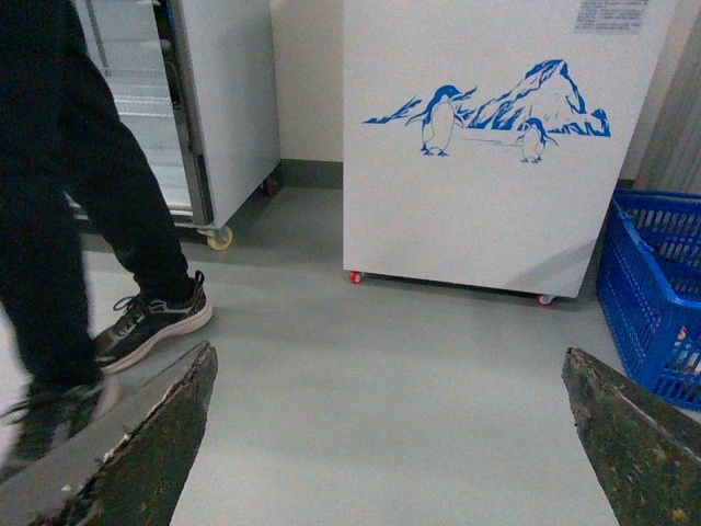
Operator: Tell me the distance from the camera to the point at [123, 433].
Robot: 6.9 centimetres
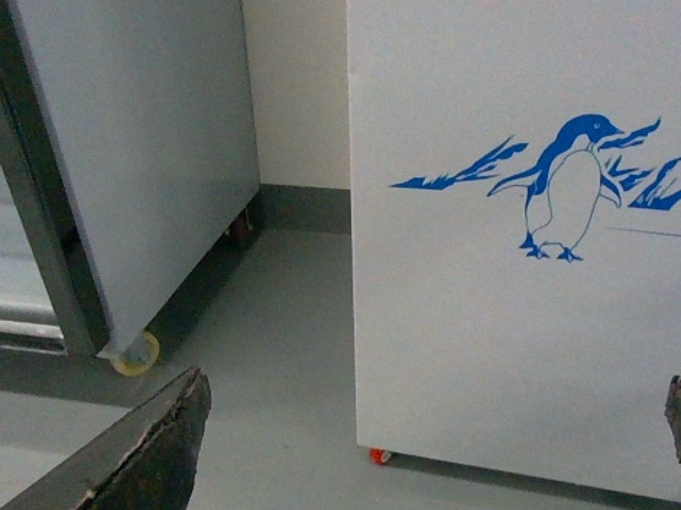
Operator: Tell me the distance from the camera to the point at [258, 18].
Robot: 96.4 centimetres
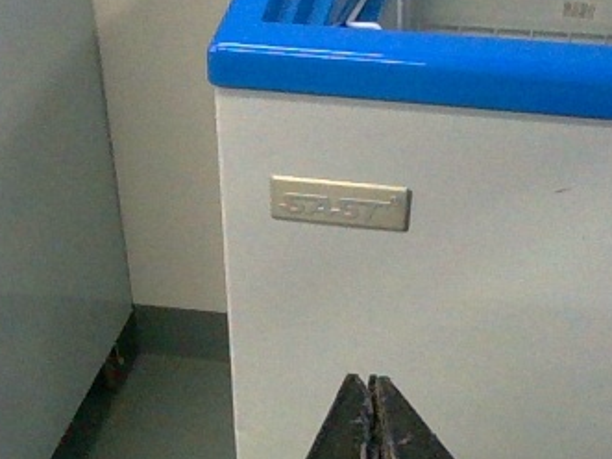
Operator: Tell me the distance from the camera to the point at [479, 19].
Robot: 83.7 centimetres
